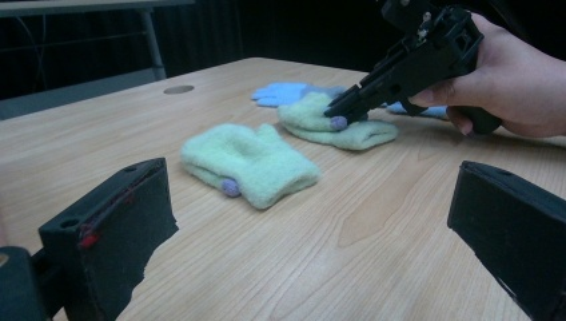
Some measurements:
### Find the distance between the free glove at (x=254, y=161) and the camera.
23.3 cm

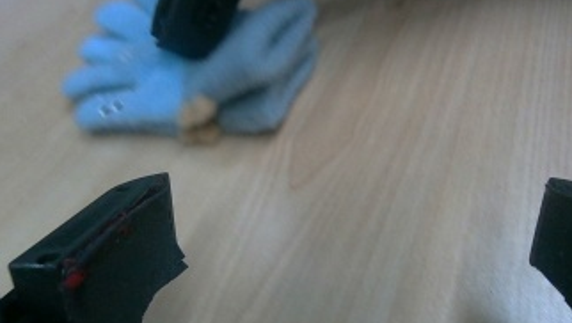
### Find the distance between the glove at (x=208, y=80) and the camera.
16.4 cm

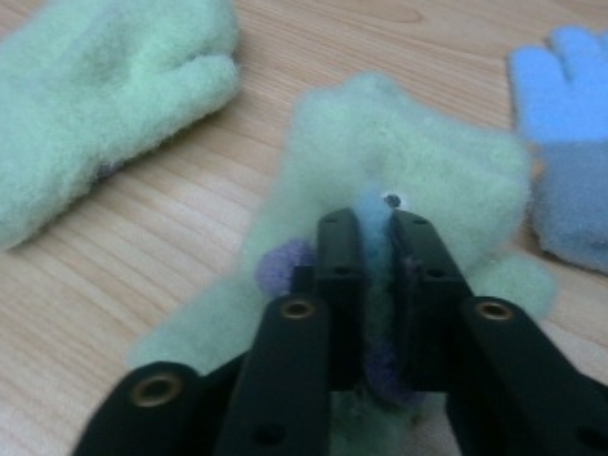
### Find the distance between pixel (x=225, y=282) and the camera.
10.4 cm

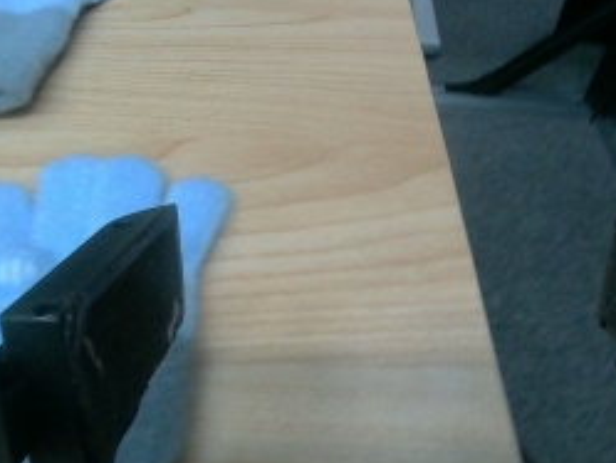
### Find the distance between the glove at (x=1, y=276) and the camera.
13.6 cm

